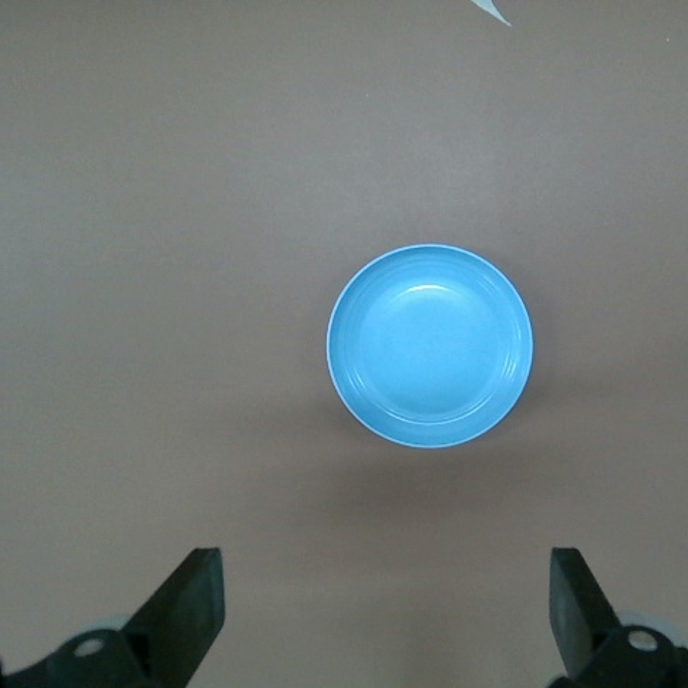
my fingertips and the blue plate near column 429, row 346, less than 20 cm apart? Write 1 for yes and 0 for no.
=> 0
